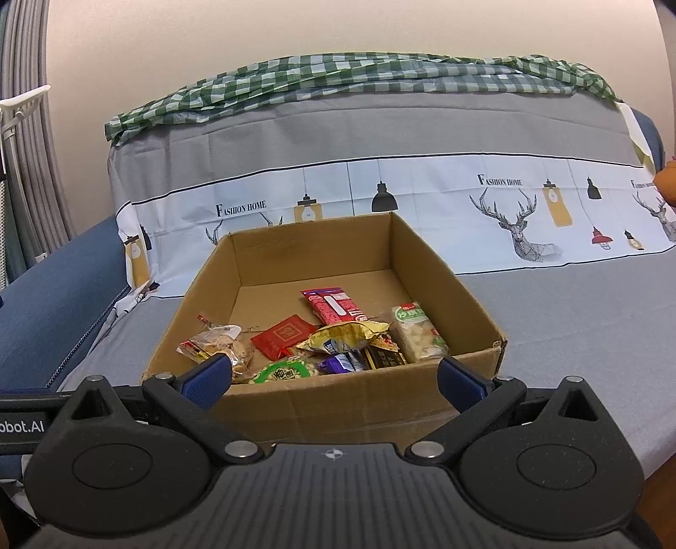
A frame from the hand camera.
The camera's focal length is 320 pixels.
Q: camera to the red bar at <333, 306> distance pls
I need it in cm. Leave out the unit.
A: 42.6
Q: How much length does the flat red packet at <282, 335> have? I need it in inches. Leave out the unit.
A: 3.1
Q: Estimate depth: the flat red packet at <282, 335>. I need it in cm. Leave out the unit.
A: 40.0
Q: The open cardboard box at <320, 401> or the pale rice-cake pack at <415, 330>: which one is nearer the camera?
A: open cardboard box
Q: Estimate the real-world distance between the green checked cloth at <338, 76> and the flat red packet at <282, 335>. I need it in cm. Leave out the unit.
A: 59.5
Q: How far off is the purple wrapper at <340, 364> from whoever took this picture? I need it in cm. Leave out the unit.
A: 32.2
